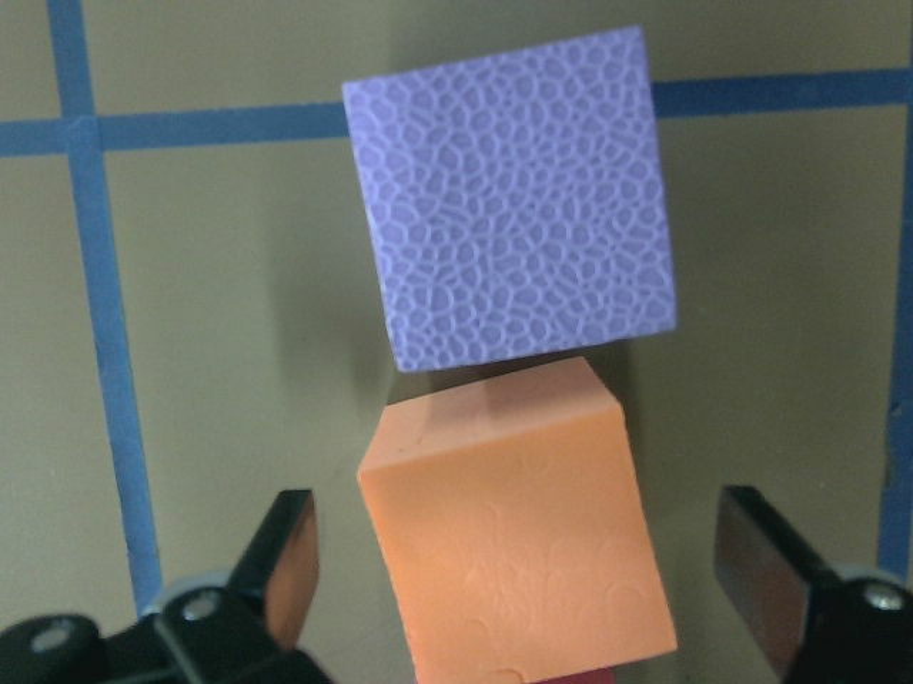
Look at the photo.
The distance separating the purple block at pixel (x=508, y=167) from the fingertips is 7.8 cm.
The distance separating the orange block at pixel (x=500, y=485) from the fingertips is 1.6 cm.
